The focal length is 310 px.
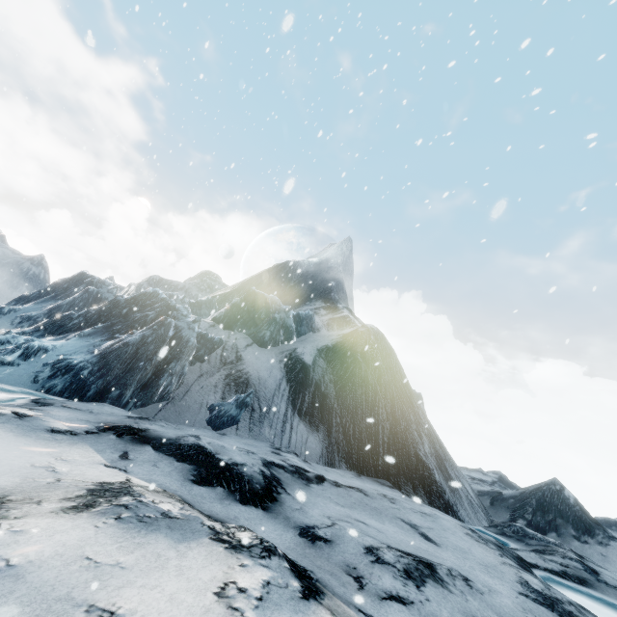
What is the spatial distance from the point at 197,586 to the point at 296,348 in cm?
1898

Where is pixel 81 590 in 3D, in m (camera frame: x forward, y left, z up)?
(2.31, 1.70, -2.12)

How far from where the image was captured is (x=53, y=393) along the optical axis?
10742mm

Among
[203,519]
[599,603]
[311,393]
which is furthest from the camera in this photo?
[311,393]

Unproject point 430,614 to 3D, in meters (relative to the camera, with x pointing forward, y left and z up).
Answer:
(4.20, -1.66, -4.16)

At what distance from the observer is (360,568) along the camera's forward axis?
190 inches

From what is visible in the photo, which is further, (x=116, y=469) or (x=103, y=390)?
(x=103, y=390)

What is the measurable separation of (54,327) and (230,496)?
43.2 ft

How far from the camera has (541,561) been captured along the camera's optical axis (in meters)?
11.3

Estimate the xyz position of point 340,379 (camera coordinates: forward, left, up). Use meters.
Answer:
(19.72, -2.06, -4.53)

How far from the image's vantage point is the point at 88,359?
40.8 feet

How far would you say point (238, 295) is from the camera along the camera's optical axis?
40.1m

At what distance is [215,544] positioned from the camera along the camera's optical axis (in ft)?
11.2

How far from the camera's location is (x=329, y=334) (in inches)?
1056

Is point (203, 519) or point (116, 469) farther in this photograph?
point (116, 469)

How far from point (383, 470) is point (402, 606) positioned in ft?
42.7

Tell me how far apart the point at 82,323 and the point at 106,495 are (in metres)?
13.6

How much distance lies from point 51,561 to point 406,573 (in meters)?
5.05

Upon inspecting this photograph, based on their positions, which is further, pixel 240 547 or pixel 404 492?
pixel 404 492

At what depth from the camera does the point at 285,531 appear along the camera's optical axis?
18.5 ft

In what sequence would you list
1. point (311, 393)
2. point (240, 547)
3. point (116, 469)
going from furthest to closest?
point (311, 393)
point (116, 469)
point (240, 547)

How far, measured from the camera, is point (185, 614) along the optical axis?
2328 mm

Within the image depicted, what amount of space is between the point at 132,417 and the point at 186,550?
7522 millimetres
